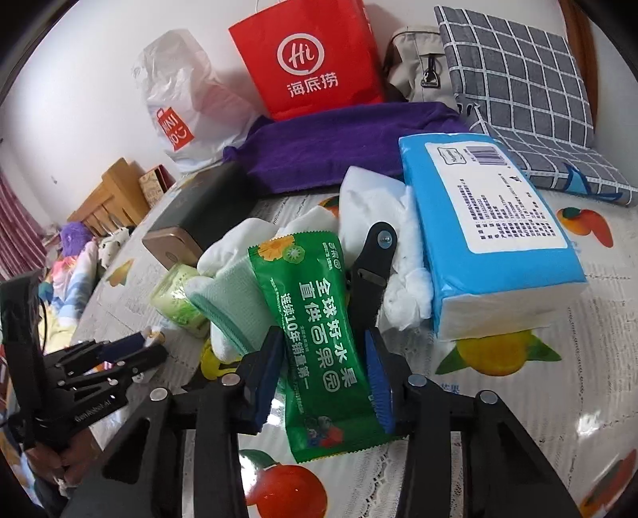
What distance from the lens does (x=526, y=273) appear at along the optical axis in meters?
0.081

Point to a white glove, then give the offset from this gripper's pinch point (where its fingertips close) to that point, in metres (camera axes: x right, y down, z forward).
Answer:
(367,203), offset (0.027, -0.080, 0.023)

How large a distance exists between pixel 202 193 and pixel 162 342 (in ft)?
0.483

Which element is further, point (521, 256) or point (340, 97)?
point (340, 97)

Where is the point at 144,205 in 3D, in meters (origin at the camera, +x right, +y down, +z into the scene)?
(-0.733, -0.267, 0.782)

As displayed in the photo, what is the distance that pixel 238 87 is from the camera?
17.66 inches

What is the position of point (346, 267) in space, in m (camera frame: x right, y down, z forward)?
(0.012, -0.002, 0.139)

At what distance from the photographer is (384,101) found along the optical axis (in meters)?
0.344

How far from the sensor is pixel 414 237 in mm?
132

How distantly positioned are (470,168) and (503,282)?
0.088 meters

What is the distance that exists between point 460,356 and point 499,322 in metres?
0.031

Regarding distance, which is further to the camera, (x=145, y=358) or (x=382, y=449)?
(x=145, y=358)

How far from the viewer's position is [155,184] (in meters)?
0.716

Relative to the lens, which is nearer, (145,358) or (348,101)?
(145,358)

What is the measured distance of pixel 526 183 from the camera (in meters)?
0.110

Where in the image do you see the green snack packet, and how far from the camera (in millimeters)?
(319,339), 111 millimeters

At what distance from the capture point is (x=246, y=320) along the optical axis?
0.116 meters

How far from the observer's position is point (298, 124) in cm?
38.1

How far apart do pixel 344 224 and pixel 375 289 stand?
0.157 ft
